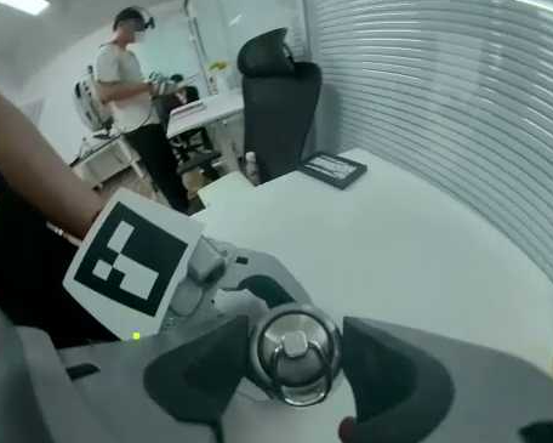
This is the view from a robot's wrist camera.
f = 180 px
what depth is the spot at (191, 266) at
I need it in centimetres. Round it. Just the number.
11
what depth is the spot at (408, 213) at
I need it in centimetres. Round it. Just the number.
31
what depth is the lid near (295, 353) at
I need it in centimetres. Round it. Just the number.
9
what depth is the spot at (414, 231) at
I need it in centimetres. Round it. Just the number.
28
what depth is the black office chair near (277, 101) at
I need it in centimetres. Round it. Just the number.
63
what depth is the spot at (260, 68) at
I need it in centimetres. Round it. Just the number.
59
